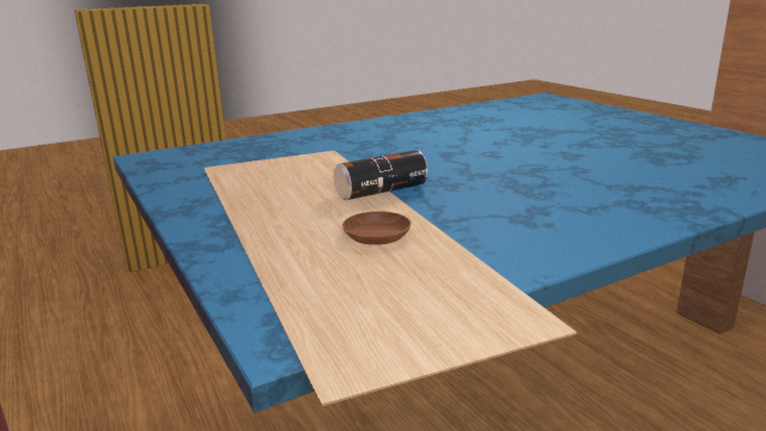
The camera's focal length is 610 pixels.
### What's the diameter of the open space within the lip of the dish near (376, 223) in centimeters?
8.0 centimetres

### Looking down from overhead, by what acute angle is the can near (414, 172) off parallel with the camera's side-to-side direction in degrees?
29°

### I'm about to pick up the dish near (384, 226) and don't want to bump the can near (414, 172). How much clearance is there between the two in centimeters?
6.9 centimetres

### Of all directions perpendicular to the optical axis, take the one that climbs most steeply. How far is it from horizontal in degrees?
69°

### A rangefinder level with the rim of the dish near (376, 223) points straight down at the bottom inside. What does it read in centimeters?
1.1 centimetres

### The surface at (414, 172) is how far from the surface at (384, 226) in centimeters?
14.7 centimetres

